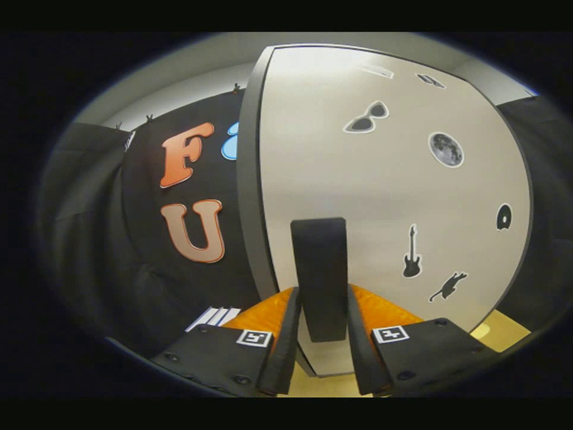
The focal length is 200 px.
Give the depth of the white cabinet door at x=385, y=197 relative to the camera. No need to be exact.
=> About 15 centimetres.
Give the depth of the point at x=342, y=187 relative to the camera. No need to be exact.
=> About 15 centimetres.
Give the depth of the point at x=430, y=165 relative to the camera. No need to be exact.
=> About 14 centimetres.
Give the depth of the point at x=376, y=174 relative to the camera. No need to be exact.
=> About 15 centimetres.
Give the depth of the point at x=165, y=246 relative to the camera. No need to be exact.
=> About 73 centimetres.
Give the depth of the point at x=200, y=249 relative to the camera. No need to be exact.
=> About 70 centimetres.
